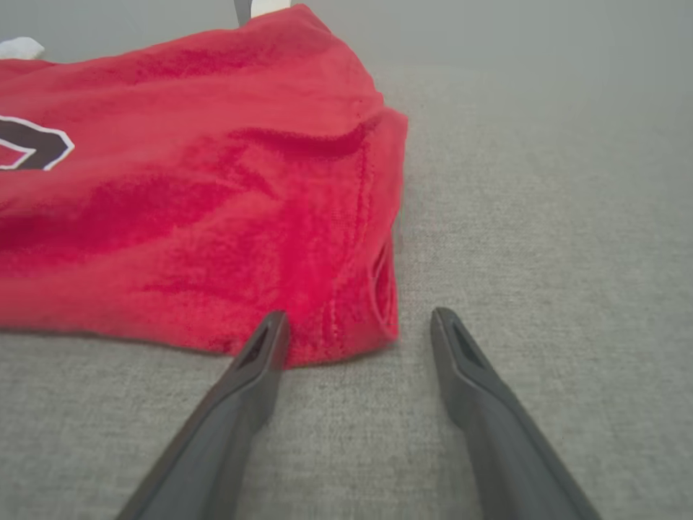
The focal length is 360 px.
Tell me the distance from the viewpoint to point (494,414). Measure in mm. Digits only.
67
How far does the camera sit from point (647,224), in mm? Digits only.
125
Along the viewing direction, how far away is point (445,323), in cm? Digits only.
9.2
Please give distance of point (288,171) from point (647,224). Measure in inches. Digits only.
5.2
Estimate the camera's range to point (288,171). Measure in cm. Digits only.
14.0
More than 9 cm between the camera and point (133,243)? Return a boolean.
true
